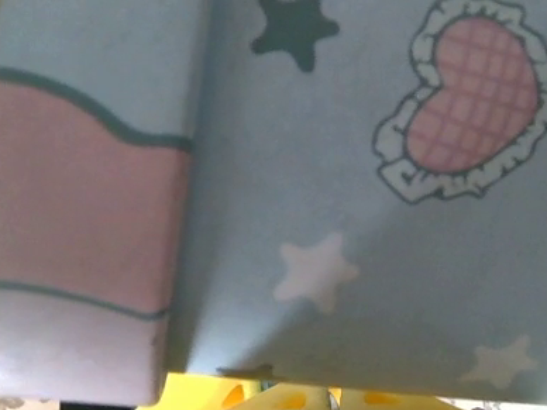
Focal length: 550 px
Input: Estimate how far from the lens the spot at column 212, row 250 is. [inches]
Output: 2.1 inches.
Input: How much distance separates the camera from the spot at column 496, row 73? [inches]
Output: 1.9 inches.
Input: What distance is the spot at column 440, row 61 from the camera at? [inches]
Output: 1.9 inches.
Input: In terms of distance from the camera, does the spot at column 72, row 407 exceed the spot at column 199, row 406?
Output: Yes.
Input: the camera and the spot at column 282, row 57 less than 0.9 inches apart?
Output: No.
